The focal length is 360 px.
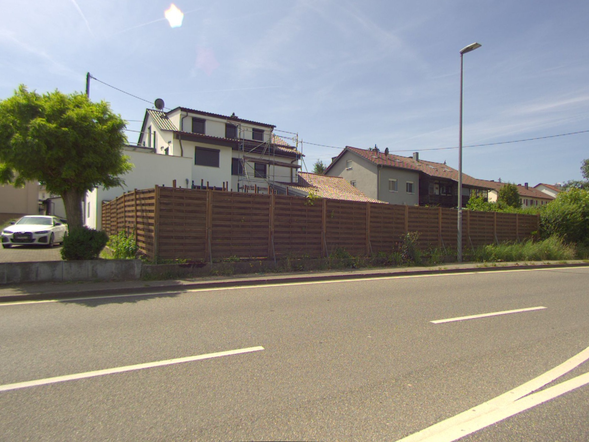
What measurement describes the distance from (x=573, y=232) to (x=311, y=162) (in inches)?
1894

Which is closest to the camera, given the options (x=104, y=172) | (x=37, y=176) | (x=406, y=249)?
(x=37, y=176)

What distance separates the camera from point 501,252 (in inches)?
602

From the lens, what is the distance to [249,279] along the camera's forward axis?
8630mm

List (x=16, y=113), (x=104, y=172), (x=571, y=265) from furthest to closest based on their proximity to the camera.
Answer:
(x=571, y=265)
(x=104, y=172)
(x=16, y=113)

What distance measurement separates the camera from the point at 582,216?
1882 centimetres

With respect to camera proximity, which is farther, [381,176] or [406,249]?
[381,176]

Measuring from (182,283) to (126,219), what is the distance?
4.65m

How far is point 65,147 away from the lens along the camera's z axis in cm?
793

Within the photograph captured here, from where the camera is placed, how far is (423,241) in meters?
14.1

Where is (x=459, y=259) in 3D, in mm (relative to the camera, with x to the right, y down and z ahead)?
(6436, 1442, 14400)

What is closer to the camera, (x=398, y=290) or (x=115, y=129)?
(x=398, y=290)

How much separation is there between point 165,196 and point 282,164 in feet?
69.9

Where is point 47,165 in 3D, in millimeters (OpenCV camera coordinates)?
(-5762, -1240, 8271)

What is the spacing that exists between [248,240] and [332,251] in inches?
115

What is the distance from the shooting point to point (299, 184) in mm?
27984

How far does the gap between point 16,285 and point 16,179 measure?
11.4ft

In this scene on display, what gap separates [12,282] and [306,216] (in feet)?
24.4

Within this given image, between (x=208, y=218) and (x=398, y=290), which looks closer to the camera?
(x=398, y=290)

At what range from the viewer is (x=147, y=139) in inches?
1133

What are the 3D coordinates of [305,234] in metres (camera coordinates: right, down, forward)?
(0.35, 0.41, 11.22)

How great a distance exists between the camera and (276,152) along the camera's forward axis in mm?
27590

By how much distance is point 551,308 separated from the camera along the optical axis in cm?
684
